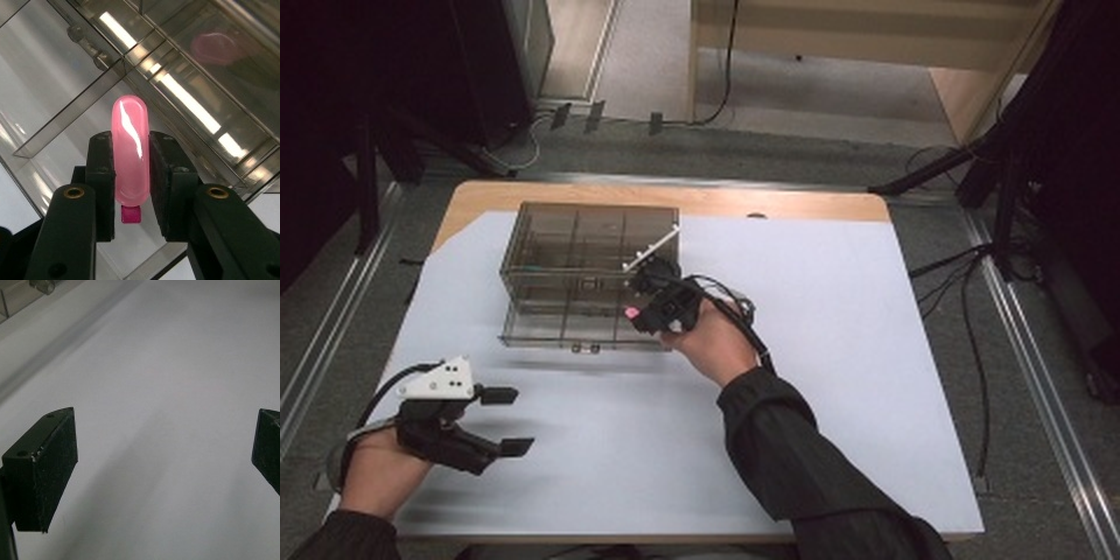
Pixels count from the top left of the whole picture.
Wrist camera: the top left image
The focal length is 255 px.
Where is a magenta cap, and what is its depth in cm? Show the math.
Pixel: (129, 153)
Edge pixels: (128, 95), (134, 223)
Size in pixels = √((134 - 128)² + (223 - 95)²) = 128 px
Real size ≈ 4.5 cm
Distance from the camera = focal length × real size / size in pixels = 255 × 4.5 / 128 = 9.0 cm
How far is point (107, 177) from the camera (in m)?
0.076
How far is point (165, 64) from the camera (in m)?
0.158
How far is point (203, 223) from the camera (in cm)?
6.5
